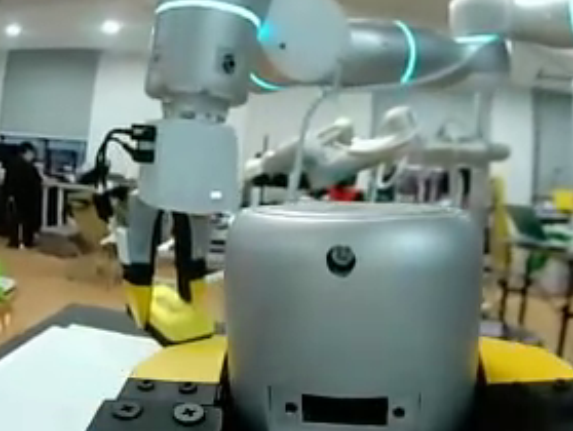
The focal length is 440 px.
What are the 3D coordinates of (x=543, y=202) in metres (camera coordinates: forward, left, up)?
(4.197, -2.799, 0.080)

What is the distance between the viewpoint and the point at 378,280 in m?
0.070

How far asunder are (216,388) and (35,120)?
226.16 inches

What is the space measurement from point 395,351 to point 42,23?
18.160ft

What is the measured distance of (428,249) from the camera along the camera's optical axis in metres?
0.071

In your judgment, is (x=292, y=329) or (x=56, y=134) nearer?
(x=292, y=329)

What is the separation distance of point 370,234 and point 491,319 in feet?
7.658

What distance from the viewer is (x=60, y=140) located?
4782mm

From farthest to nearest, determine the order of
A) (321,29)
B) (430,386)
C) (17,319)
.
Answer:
1. (17,319)
2. (321,29)
3. (430,386)

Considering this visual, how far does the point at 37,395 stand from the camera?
14.57 inches

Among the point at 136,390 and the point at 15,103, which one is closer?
the point at 136,390

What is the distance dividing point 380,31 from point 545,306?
10.998 feet

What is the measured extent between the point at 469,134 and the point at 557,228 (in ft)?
9.351

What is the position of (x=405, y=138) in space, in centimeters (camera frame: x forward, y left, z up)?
(142.0, -40.2, 25.9)

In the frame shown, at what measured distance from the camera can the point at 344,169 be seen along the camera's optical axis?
157.6 centimetres

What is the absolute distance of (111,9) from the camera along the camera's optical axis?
387.6 cm

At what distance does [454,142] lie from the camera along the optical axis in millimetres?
1833

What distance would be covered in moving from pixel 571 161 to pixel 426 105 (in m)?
1.804

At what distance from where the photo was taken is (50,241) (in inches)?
167.41

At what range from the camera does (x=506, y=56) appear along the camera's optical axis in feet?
1.996

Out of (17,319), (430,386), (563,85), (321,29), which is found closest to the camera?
(430,386)

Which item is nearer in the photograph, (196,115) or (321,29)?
(196,115)

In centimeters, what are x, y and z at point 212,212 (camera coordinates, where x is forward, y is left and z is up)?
(37.0, 6.3, 0.2)
